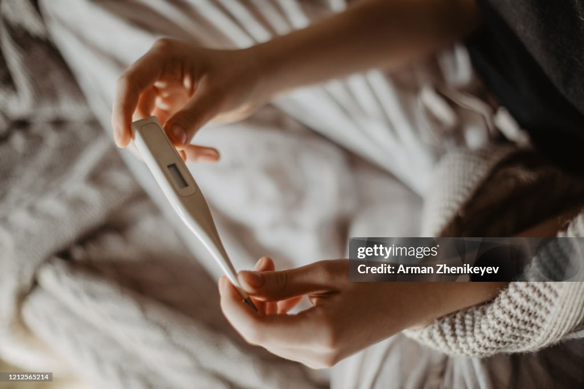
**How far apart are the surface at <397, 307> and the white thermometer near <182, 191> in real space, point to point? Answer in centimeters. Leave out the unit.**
13.4

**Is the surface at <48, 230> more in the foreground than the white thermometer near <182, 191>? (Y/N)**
N

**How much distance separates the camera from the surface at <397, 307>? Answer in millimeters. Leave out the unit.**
344

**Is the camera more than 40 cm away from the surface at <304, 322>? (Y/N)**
N

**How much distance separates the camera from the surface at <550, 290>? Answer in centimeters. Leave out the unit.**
34.6

